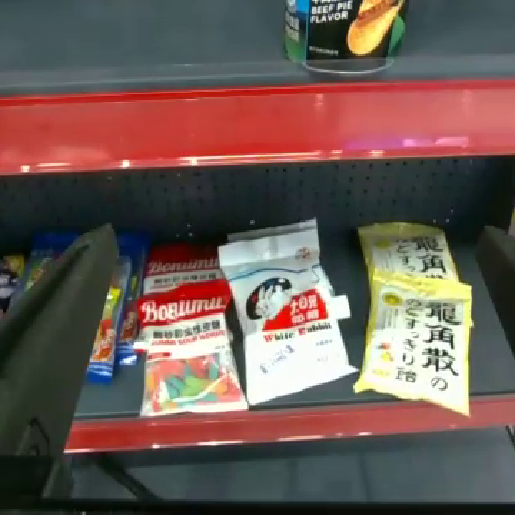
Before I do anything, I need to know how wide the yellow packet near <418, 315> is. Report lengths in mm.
About 127 mm
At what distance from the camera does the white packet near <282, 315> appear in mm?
About 611 mm
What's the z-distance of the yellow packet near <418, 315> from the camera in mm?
About 630 mm
